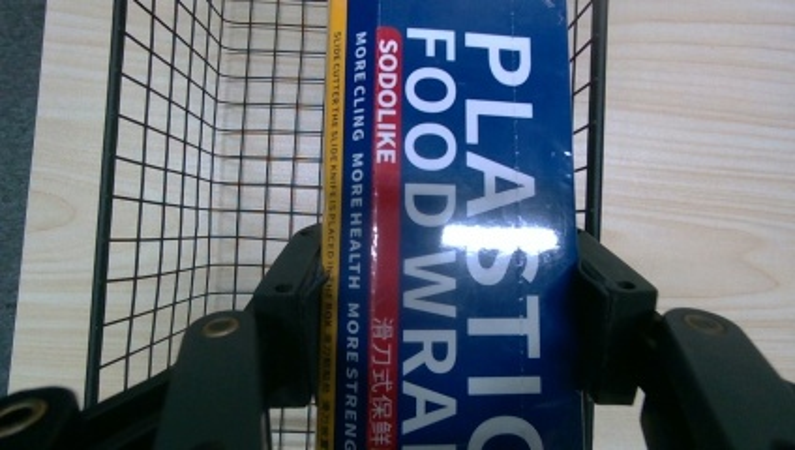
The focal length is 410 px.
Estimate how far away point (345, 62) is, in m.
0.081
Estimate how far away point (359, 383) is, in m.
0.075
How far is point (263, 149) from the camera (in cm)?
19.6
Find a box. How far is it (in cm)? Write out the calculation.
Position in the image: (449, 351)
Endpoints: (325, 225), (574, 225)
Span in pixels = 574 − 325 = 249 px
True span ≈ 4.9 cm
Distance = focal length × true span ÷ span in pixels = 410 × 4.9 ÷ 249 = 8.1 cm
